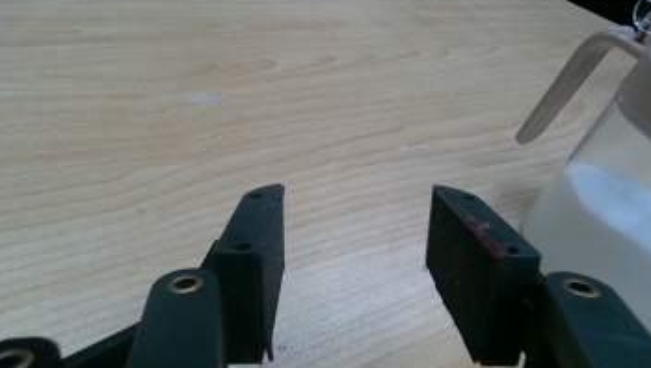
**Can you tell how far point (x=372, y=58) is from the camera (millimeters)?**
324

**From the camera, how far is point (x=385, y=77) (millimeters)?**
303

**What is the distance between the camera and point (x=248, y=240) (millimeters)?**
76

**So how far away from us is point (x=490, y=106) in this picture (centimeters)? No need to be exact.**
30

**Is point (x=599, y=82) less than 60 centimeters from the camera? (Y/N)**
Y

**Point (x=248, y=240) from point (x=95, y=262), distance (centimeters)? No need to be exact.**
10

